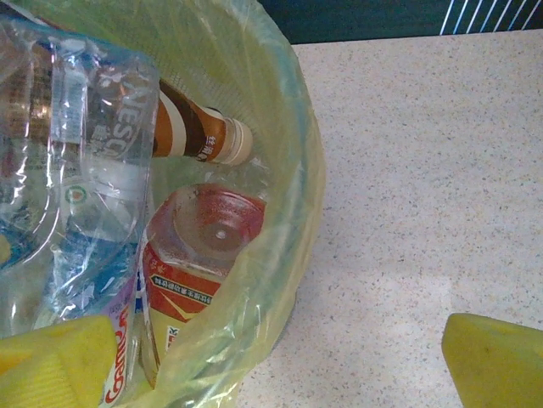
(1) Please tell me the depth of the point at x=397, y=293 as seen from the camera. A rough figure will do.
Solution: Depth: 36 cm.
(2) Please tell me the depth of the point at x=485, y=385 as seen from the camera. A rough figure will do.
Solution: The depth is 8 cm.
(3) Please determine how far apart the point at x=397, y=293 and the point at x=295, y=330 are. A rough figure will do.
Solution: Somewhere around 12 cm.
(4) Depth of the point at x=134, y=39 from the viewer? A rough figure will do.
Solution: Roughly 21 cm from the viewpoint.
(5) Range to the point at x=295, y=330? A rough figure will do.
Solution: Looks like 36 cm.
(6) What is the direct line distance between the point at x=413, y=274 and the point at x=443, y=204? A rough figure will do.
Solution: I'd say 9 cm.
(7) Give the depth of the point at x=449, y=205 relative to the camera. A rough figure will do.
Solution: Close to 39 cm.
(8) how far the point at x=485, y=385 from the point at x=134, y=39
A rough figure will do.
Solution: Approximately 25 cm.
